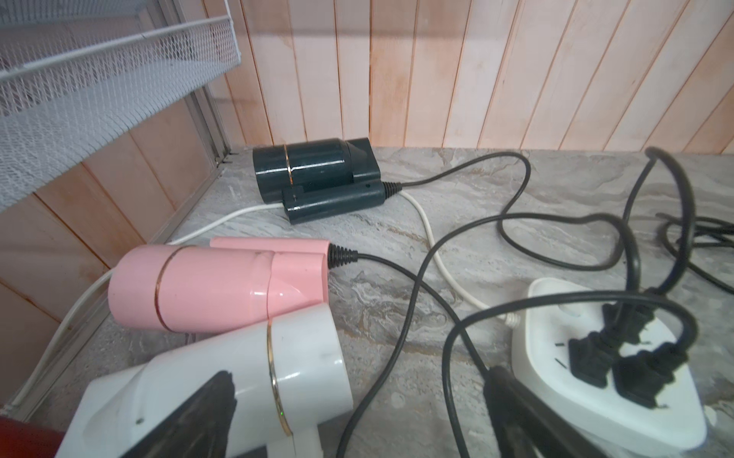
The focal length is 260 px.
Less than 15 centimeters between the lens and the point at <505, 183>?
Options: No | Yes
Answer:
No
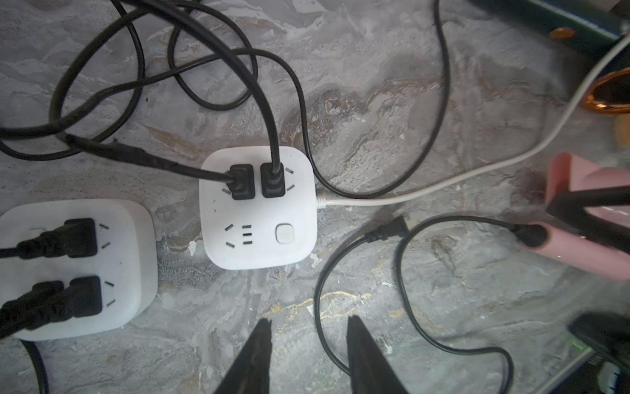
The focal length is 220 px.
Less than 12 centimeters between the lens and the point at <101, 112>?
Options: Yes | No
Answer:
No
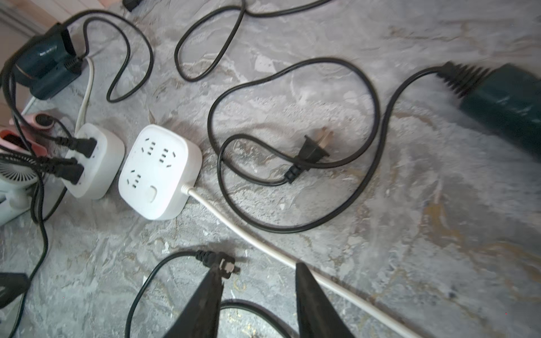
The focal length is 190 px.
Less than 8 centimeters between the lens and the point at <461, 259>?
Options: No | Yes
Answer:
No
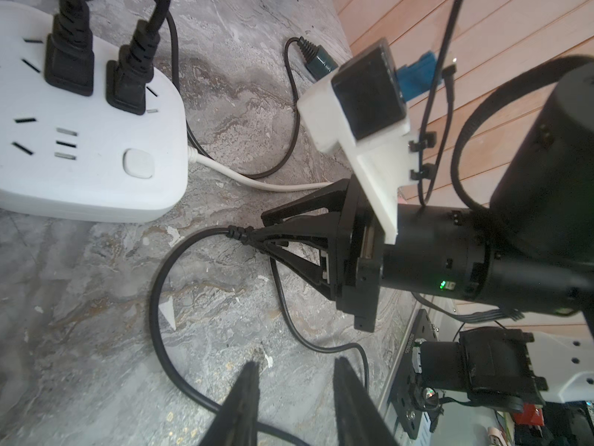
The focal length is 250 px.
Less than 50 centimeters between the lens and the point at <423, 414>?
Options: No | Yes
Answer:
Yes
